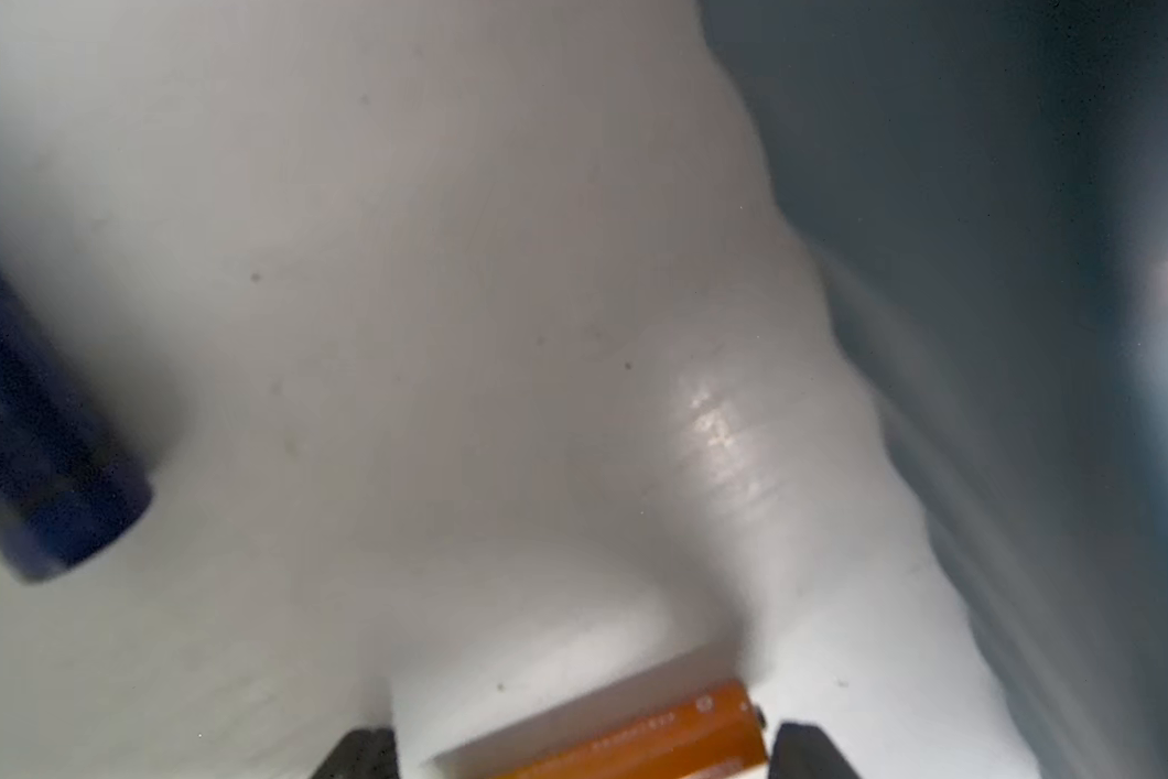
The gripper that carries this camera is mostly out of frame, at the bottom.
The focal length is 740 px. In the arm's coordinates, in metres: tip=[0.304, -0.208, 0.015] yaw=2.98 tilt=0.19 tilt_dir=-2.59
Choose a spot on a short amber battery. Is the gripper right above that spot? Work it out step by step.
Short amber battery: pixel (605, 765)
Spot straight below the gripper: (587, 717)
Offset right in the image ≈ 0.002 m
Offset up in the image ≈ -0.005 m
Image right, in the arm's axes = (cos(yaw), sin(yaw)) = (cos(2.98), sin(2.98)) = (-0.987, 0.161)
Image up, in the arm's axes = (-sin(yaw), cos(yaw)) = (-0.161, -0.987)
Move = offset right × image right + offset up × image up = 0.002 × (-0.987, 0.161) + (-0.005) × (-0.161, -0.987) = (-0.001, 0.005) m
New position = tip + move = (0.304, -0.208) + (-0.001, 0.005) = (0.303, -0.203) m
Distance to move = √((-0.001)² + 0.005²) = 0.005 m
Lined up (within 0.02 m)? 0.005 < 0.02, so yes
